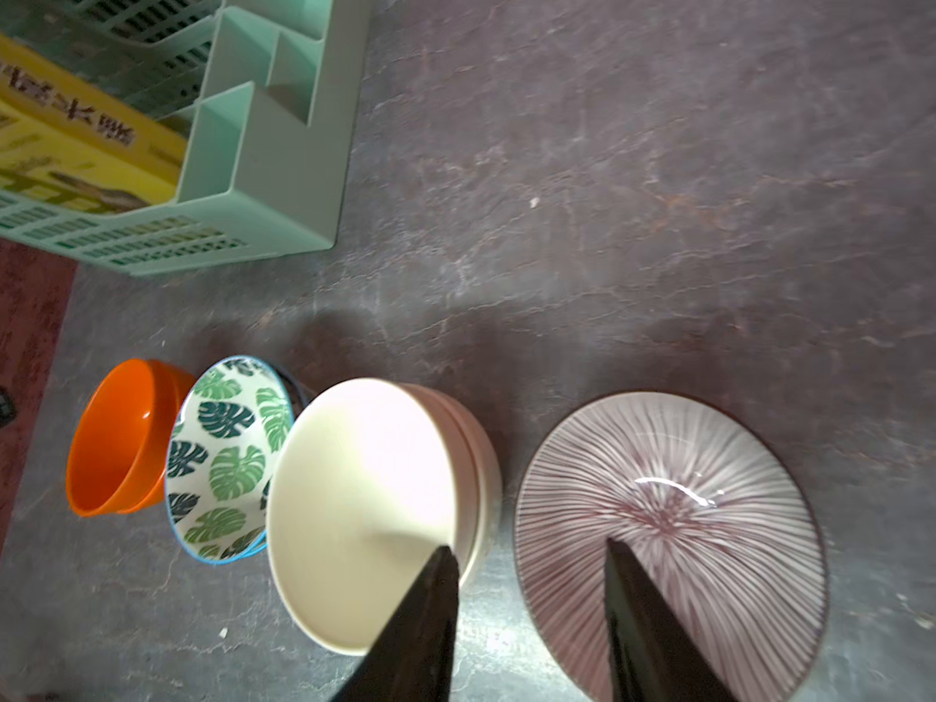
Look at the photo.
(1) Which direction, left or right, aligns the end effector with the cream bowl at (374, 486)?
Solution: Going by the photo, left.
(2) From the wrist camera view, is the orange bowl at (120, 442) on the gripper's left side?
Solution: yes
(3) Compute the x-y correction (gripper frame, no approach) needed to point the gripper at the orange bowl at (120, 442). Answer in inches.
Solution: You'd move 13.7 inches left and 5.2 inches down.
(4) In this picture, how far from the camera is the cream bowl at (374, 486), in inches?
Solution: Maybe 9.1 inches.
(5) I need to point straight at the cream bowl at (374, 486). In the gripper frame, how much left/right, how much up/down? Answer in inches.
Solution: It's 3.5 inches left and 3.4 inches down.
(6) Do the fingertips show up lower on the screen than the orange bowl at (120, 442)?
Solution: Yes.
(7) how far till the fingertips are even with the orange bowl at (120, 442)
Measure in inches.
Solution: 7.9 inches forward.
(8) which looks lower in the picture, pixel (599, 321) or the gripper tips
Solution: The gripper tips are lower in the picture.
